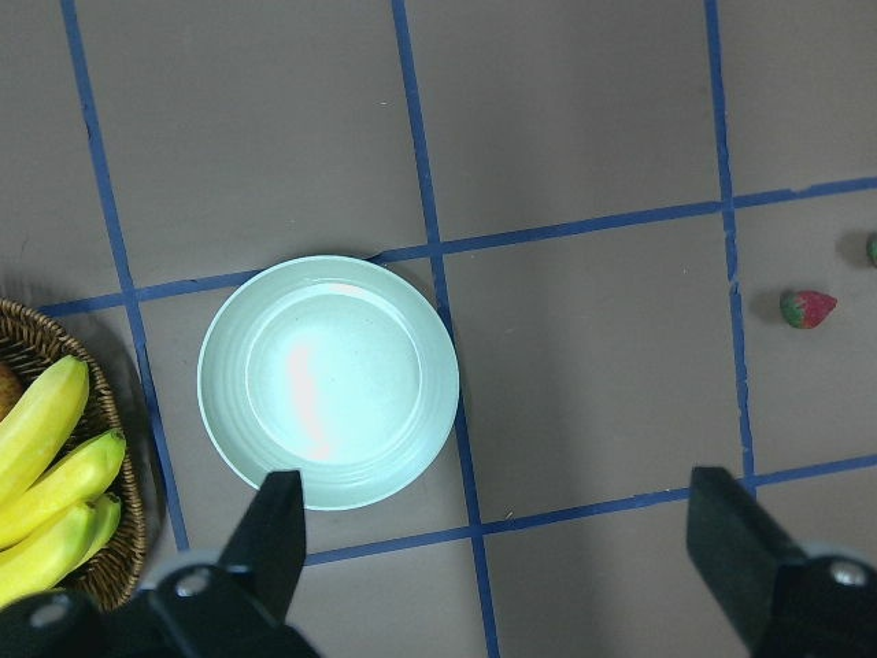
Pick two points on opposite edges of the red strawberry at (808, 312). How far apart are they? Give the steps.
Physical size ≈ 3.0 cm
Edges: (808, 291), (808, 328)
Size in the image = 328 − 291 = 37 px
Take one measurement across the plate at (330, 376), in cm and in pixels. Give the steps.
Physical size ≈ 19.7 cm
Edges: (206, 333), (450, 428)
Size in the image = √((450 − 206)² + (428 − 333)²) = 262 px
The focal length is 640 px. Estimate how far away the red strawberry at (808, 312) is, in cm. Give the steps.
Distance from the camera = focal length × physical size / size in the image = 640 × 3.0 / 37 = 51.9 cm
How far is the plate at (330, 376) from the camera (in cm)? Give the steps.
Distance from the camera = focal length × physical size / size in the image = 640 × 19.7 / 262 = 48.1 cm
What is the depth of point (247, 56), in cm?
47.0
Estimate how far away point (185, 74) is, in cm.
46.9
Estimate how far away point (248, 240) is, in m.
0.49
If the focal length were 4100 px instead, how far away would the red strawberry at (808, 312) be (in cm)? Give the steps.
Distance from the camera = focal length × physical size / size in the image = 4100 × 3.0 / 37 = 332.4 cm
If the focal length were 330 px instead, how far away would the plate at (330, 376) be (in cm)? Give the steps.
Distance from the camera = focal length × physical size / size in the image = 330 × 19.7 / 262 = 24.8 cm
